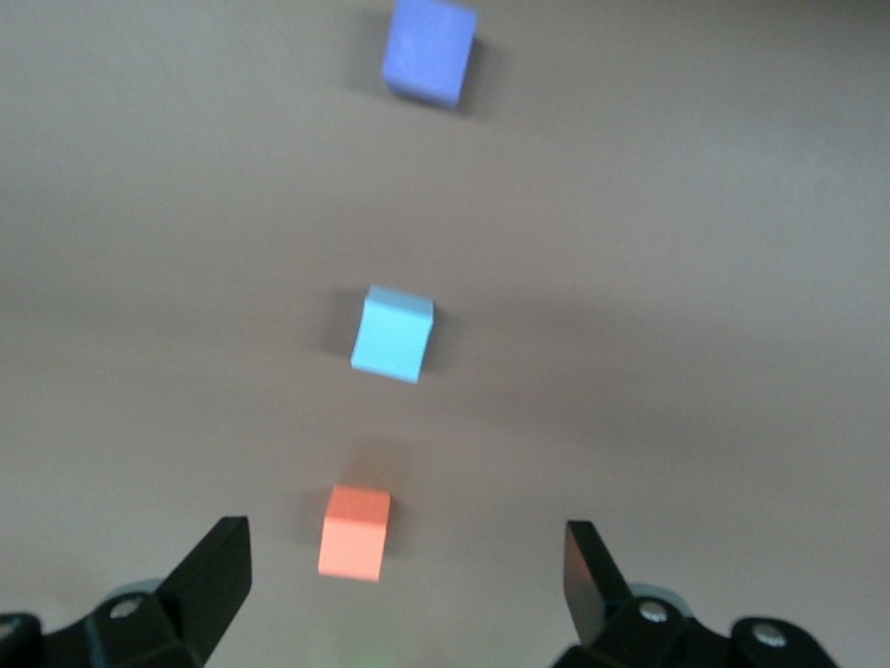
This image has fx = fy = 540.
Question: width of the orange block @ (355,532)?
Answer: About 6.0 cm.

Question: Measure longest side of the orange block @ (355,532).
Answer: About 8.8 cm.

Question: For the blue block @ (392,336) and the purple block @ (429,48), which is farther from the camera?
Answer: The blue block.

